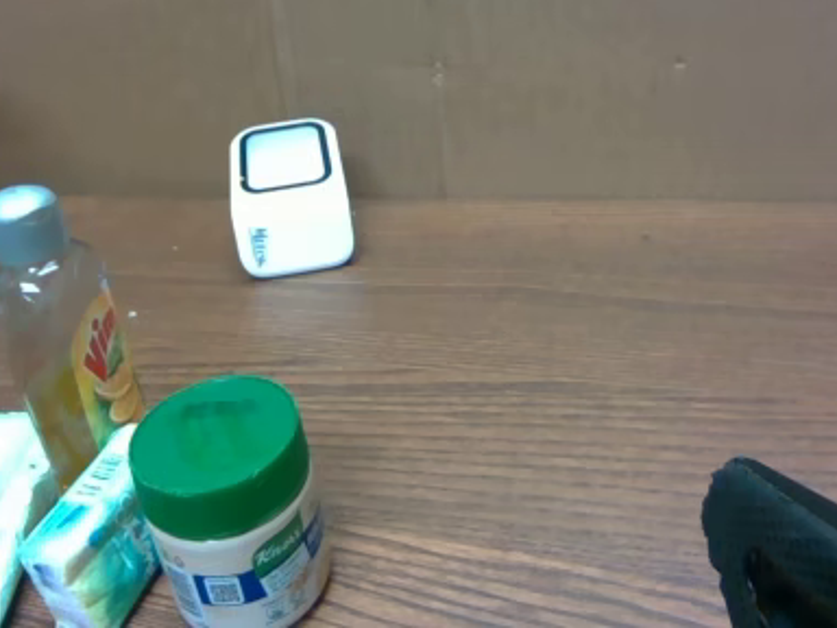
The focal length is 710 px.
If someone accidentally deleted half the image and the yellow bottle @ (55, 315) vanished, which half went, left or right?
left
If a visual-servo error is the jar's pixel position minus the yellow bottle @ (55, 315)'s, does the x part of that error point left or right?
right
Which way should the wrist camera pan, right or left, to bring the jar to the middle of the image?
left
